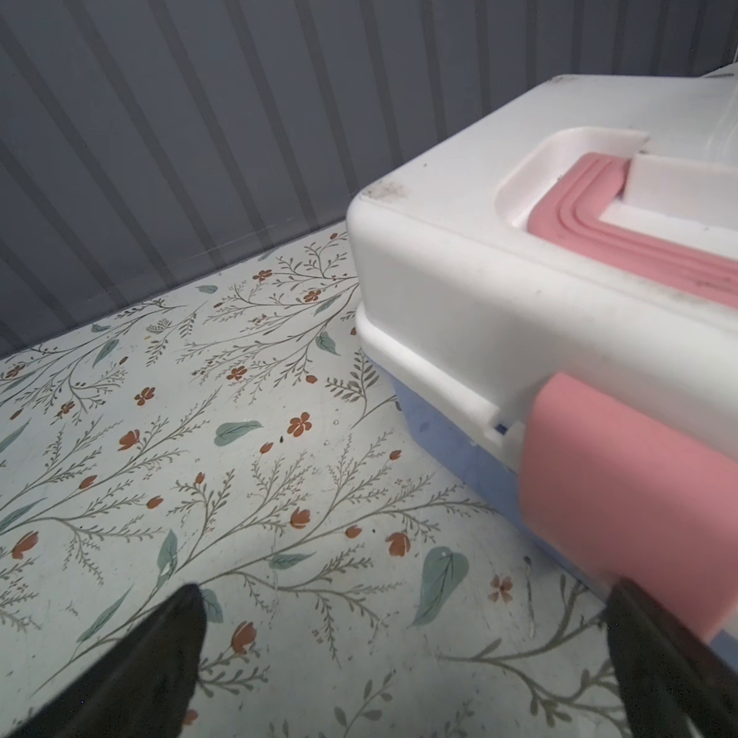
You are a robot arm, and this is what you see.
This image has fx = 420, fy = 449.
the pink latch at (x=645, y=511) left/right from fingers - Right 4.9 cm.
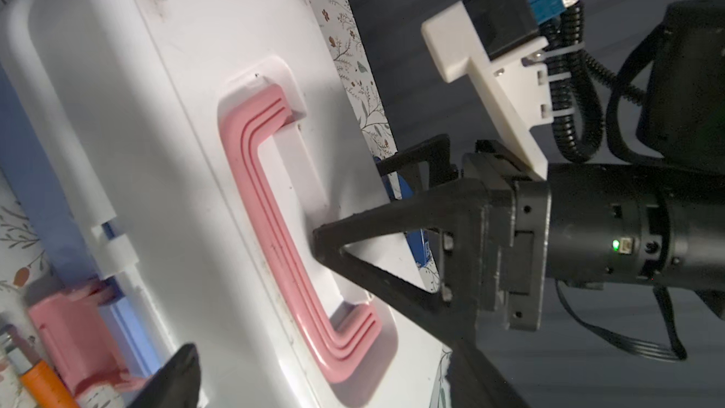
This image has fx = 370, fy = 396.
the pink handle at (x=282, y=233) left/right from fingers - Left 1.6 cm.
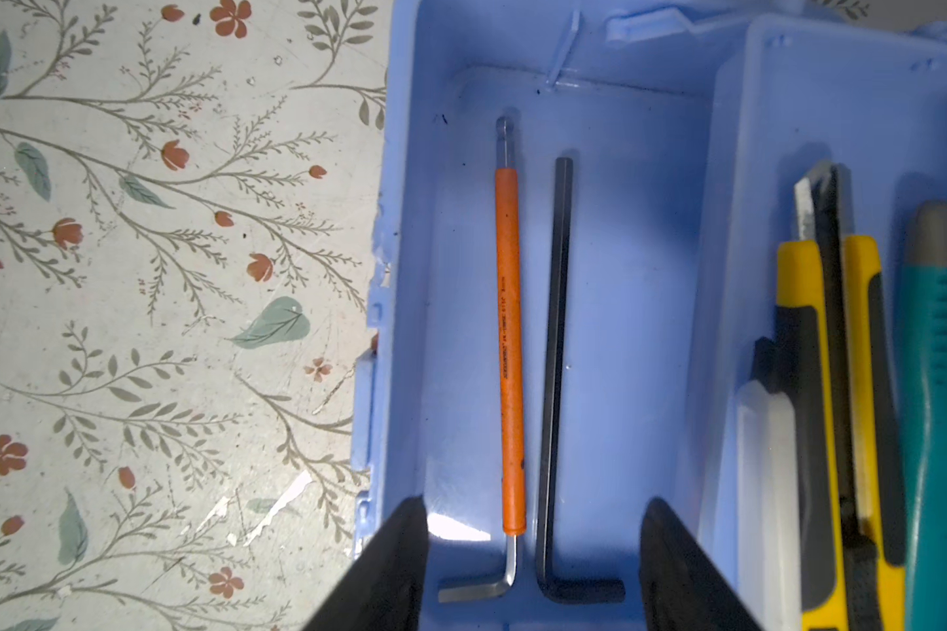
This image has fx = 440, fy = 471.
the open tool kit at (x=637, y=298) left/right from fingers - Right 5.2 cm.
